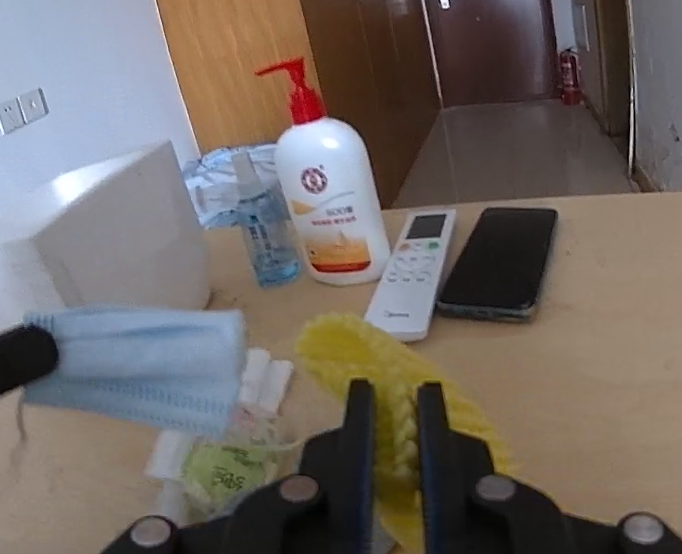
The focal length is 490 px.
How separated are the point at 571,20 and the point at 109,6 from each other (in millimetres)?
3404

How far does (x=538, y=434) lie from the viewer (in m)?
0.24

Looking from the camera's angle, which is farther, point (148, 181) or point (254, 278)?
point (254, 278)

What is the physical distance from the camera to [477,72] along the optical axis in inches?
144.65

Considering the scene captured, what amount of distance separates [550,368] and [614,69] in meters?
2.81

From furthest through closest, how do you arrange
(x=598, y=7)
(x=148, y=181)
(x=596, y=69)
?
(x=596, y=69) → (x=598, y=7) → (x=148, y=181)

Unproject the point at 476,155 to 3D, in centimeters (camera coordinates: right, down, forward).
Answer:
(81.4, -73.9, 279.9)

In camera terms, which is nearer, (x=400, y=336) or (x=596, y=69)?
(x=400, y=336)

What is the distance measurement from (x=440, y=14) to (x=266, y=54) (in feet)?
8.37

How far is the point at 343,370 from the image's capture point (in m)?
0.13

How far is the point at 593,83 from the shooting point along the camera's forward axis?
107.38 inches

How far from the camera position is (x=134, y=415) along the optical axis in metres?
0.17

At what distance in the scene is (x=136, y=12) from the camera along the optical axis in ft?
4.92

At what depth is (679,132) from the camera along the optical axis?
4.421 ft

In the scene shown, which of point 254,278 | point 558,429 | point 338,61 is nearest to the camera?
point 558,429

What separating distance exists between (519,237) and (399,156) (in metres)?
2.28

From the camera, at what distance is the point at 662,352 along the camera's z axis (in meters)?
0.26

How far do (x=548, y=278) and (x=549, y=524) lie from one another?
330 millimetres

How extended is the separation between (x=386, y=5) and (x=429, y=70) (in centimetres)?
115.3

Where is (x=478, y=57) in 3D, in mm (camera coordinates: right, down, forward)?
(1106, -1828, 3600)

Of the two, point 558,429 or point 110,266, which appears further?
point 110,266

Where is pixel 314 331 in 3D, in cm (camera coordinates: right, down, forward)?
(-0.8, 1.6, 14.0)

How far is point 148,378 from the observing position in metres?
0.17
